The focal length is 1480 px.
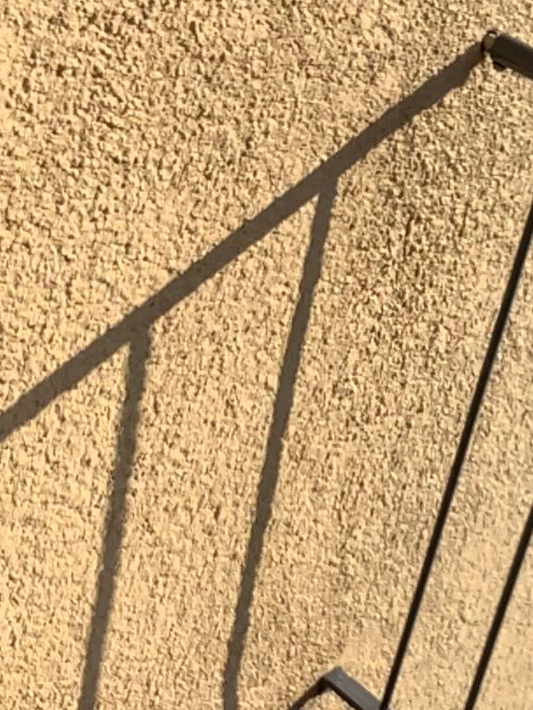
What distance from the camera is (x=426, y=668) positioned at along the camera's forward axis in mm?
2337

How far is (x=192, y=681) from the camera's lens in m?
1.93

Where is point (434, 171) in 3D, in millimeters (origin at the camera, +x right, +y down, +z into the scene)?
(196, -215, 1730)

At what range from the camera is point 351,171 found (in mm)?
1630

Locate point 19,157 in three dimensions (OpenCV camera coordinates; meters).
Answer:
(-0.21, -0.17, 1.33)

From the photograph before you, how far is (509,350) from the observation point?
2044 mm

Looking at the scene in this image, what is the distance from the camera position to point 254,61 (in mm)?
1454

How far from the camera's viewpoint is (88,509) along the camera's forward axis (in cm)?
163

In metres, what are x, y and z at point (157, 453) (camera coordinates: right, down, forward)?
(-0.12, 0.11, 1.66)

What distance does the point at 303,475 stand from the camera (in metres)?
1.86

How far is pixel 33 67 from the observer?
1.29m

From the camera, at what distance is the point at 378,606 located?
215cm
